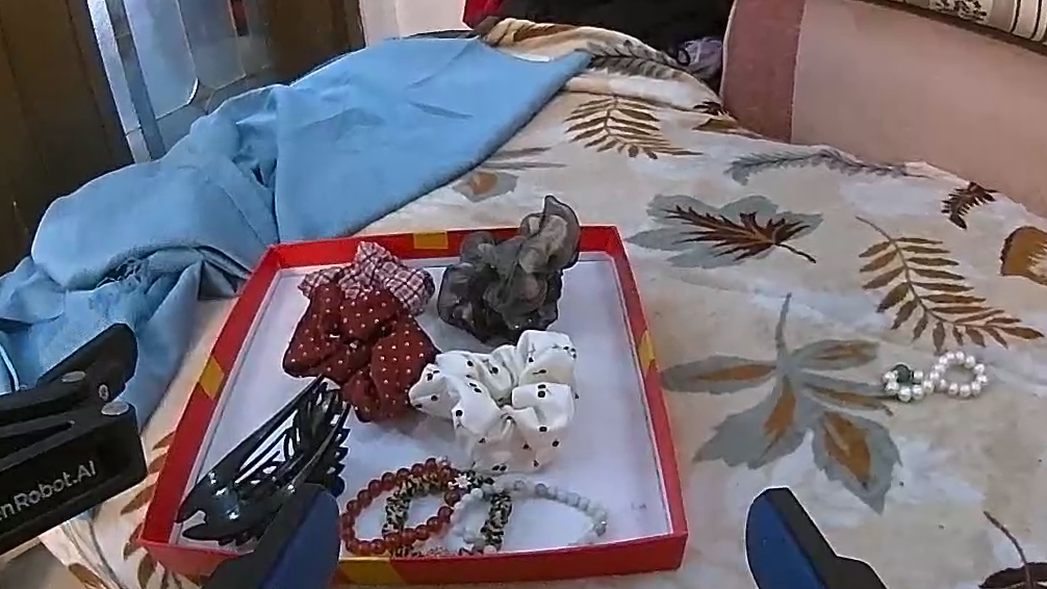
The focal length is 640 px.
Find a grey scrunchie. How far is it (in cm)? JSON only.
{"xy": [512, 275], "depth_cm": 36.1}
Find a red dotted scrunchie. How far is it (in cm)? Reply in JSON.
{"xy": [359, 347], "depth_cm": 34.7}
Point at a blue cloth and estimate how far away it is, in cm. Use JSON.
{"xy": [263, 165], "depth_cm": 56.7}
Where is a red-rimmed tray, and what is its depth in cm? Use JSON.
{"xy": [661, 438], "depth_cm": 31.6}
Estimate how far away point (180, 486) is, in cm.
30.4
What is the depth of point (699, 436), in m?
0.341
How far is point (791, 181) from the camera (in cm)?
57.6
